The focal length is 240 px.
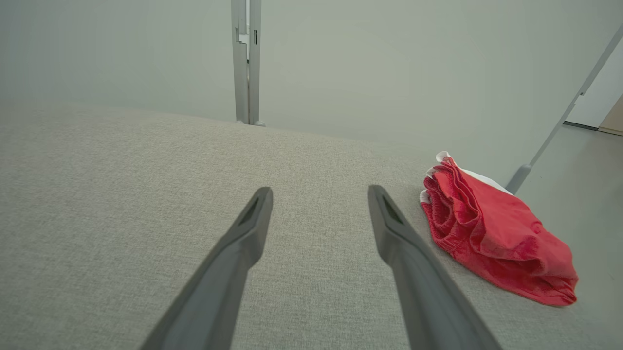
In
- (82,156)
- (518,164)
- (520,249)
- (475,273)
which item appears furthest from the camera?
(518,164)

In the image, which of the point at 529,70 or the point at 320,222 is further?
the point at 529,70

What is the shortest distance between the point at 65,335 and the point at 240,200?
0.166m

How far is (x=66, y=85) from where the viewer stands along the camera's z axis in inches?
29.19

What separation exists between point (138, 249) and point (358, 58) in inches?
26.81

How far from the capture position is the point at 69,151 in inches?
11.63

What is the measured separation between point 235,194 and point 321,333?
0.166 metres

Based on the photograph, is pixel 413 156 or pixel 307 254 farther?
pixel 413 156

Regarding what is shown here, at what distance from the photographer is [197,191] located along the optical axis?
0.268m

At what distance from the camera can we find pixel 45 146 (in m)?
0.299

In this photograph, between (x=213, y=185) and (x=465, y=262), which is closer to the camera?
(x=465, y=262)

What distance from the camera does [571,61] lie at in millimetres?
639

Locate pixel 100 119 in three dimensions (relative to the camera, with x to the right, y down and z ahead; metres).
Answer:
(-0.352, -0.092, 0.390)

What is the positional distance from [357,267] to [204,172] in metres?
0.209

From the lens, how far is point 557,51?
0.629m

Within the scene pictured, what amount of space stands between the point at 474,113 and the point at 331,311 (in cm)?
80.7

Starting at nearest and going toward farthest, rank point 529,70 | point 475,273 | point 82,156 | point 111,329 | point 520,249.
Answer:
1. point 111,329
2. point 520,249
3. point 475,273
4. point 82,156
5. point 529,70

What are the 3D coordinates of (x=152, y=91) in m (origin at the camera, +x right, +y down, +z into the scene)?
(-0.499, -0.263, 0.746)

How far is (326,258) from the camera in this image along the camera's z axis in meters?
0.224

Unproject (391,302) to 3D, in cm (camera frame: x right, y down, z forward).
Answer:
(6.8, 10.8, 19.9)

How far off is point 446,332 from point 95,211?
0.294 m

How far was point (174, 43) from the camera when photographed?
66.9cm

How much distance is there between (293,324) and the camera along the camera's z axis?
17.6 centimetres
